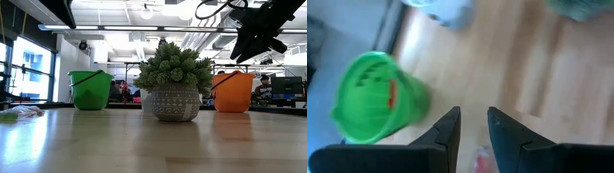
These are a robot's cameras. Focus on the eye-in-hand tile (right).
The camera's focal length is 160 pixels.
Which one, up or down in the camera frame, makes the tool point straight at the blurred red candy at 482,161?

down

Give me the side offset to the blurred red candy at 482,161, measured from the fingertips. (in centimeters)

3.0cm right

